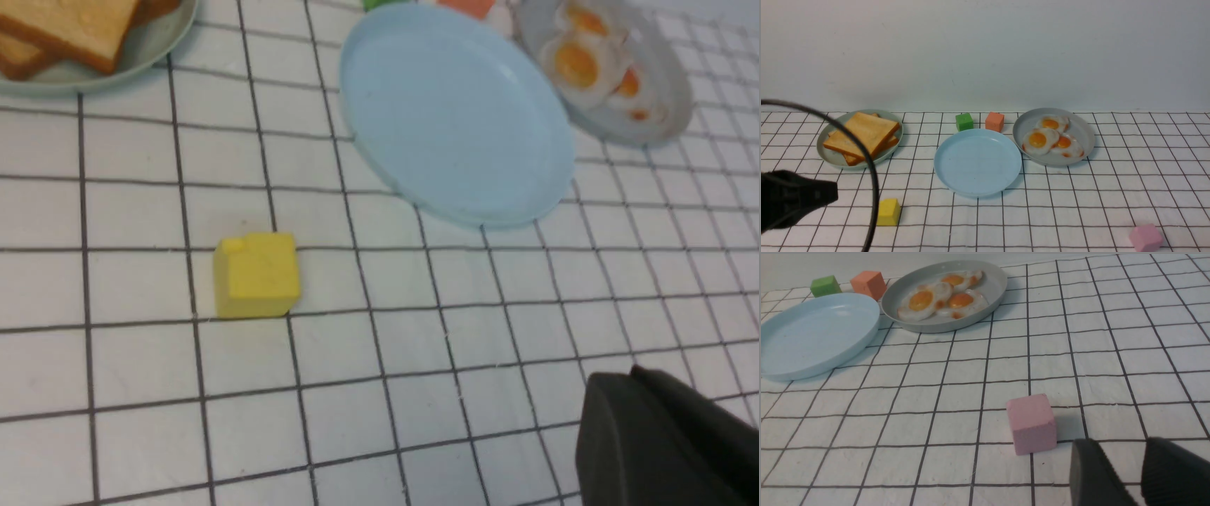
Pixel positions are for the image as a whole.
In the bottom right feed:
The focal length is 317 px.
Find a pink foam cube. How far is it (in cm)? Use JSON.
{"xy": [1031, 423], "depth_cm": 24.6}
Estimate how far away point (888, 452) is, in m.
0.296
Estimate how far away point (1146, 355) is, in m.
0.331
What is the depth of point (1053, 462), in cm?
26.0
